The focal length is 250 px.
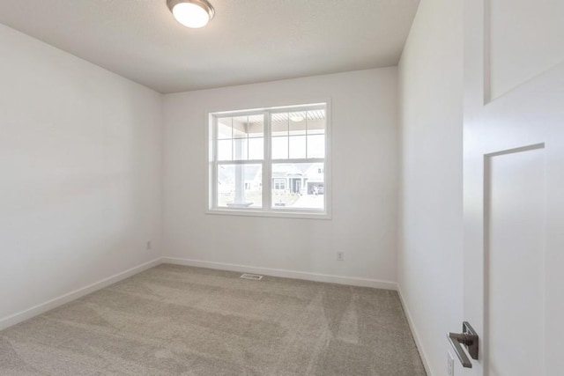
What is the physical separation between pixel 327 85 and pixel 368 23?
111cm

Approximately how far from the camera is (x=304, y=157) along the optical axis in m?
3.64

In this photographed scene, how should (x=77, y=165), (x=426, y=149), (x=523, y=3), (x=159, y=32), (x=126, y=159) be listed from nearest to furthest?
1. (x=523, y=3)
2. (x=426, y=149)
3. (x=159, y=32)
4. (x=77, y=165)
5. (x=126, y=159)

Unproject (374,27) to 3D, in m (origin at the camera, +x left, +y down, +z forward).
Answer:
(-0.86, -1.49, 2.35)

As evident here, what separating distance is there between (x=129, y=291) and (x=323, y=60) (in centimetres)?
363

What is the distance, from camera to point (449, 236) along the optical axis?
4.53ft

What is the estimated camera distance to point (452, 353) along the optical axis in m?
1.33

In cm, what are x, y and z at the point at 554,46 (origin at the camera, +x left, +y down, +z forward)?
(-47, -24, 44)

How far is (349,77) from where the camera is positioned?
10.8 feet

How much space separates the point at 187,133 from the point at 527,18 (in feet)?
13.4

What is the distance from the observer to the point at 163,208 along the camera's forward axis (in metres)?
4.20

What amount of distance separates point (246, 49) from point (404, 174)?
2.16 metres

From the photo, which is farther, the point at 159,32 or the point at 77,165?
the point at 77,165

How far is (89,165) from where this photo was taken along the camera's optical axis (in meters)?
3.08

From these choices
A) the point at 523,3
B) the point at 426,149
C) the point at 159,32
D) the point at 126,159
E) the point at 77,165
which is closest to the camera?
the point at 523,3

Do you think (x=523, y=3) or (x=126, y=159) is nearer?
(x=523, y=3)

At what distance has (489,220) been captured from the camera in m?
0.64

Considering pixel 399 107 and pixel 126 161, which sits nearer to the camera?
pixel 399 107

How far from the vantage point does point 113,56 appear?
2918 millimetres

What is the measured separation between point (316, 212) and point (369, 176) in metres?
0.85

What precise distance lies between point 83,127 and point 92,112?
0.76ft

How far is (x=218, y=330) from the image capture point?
2.30m

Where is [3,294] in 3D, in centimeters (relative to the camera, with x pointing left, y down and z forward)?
(257, 98, 234)
